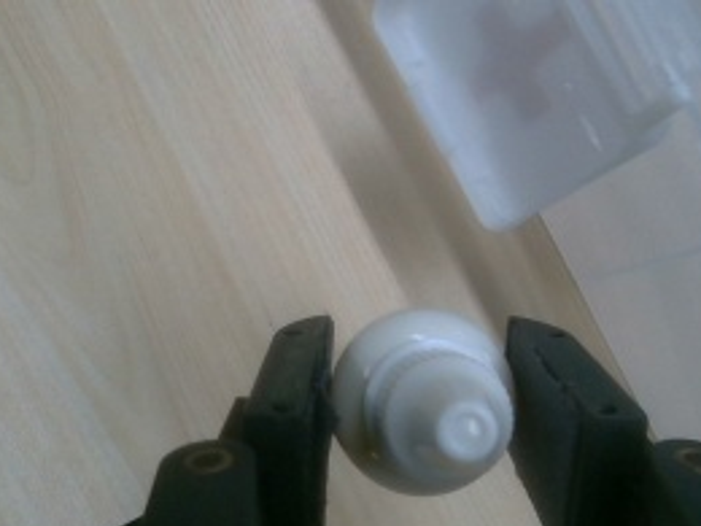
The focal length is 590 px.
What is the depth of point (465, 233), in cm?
20.5
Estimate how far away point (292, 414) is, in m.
0.075
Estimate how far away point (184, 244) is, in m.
0.195
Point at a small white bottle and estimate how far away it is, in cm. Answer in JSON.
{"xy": [421, 381], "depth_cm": 8.2}
